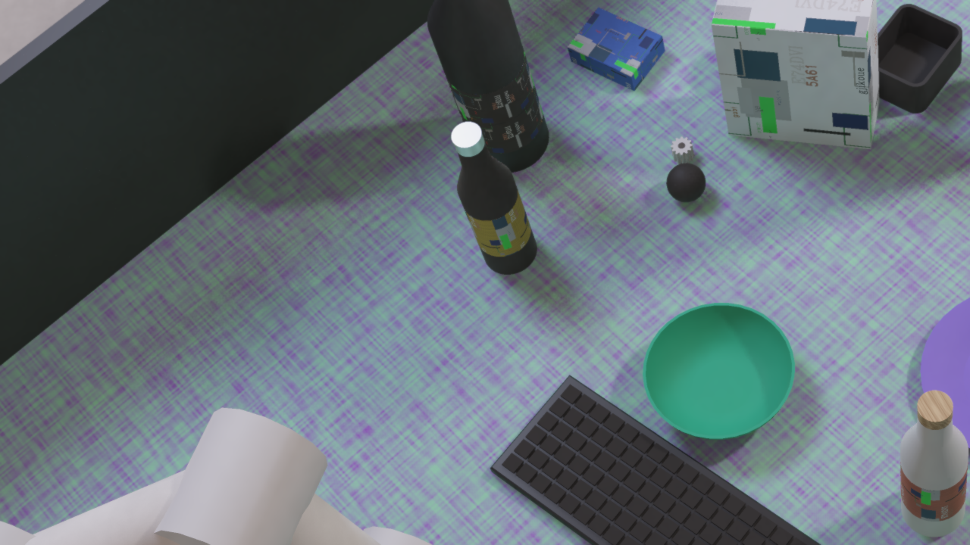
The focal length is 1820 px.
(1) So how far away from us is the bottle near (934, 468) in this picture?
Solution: 1.6 m
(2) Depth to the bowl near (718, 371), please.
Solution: 1.9 m
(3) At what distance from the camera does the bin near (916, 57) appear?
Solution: 2.0 m
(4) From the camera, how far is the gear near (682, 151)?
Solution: 2.0 m
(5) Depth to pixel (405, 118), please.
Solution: 2.1 m
